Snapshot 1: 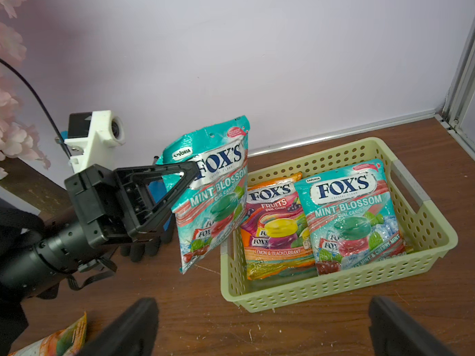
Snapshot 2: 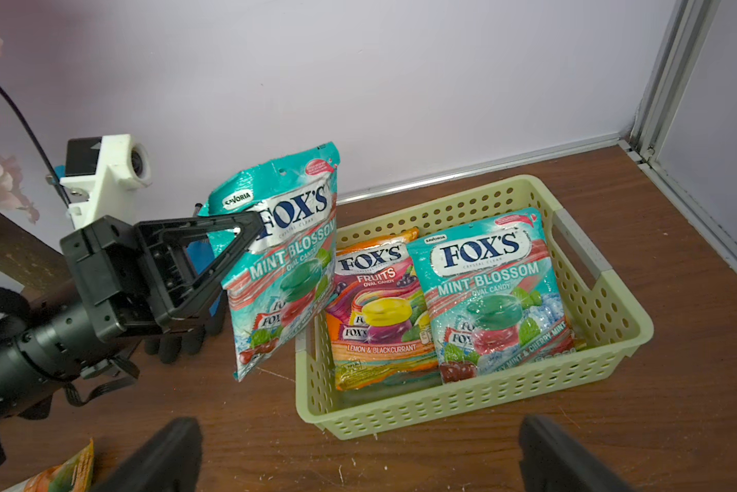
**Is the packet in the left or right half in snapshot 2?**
Right.

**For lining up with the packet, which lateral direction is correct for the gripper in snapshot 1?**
Right.

